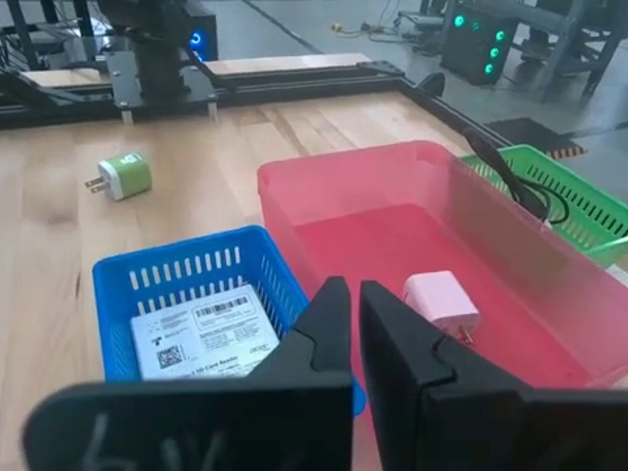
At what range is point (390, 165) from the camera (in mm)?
410

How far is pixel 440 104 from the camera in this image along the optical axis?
0.625m

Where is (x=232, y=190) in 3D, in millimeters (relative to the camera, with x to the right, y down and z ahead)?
(-84, -47, 440)

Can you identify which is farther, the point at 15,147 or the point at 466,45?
the point at 466,45

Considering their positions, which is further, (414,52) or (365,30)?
(365,30)

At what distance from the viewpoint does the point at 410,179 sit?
0.430m

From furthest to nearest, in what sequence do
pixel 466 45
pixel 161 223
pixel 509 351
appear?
pixel 466 45 → pixel 161 223 → pixel 509 351

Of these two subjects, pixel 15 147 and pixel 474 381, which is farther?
pixel 15 147

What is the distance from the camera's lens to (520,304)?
0.345m

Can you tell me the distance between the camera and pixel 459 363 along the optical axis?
67 mm

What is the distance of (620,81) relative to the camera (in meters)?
3.589

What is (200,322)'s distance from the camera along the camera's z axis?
28.2 centimetres

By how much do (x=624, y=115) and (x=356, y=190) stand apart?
3.650 m

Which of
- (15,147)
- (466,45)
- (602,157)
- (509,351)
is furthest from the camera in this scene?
(466,45)

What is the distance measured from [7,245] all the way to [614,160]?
10.091 feet

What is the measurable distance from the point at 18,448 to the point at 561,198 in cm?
46.9

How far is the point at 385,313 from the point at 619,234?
38.8 centimetres

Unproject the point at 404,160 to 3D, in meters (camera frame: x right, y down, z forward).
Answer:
(0.090, -0.074, 0.414)

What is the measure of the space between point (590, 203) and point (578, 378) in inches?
7.14

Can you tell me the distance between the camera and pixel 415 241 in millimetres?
399

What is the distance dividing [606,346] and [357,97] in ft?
1.632

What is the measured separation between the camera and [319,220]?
1.342ft

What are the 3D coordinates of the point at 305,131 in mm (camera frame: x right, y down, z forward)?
(-11, -137, 559)
